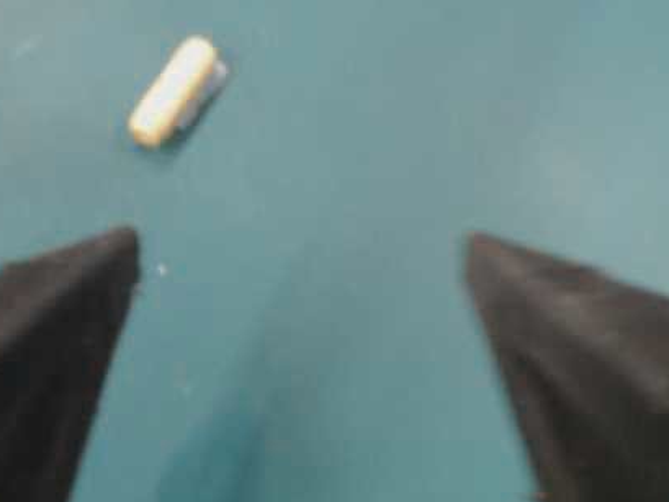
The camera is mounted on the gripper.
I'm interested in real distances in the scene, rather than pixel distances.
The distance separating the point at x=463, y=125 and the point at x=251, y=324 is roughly 68 mm.
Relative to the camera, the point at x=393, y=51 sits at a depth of 243 mm.
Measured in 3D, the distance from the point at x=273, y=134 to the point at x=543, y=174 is 62 mm.
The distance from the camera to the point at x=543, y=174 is 242 mm.
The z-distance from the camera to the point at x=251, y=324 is 216 mm.
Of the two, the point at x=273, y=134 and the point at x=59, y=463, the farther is the point at x=273, y=134.
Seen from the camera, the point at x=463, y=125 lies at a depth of 242 mm.
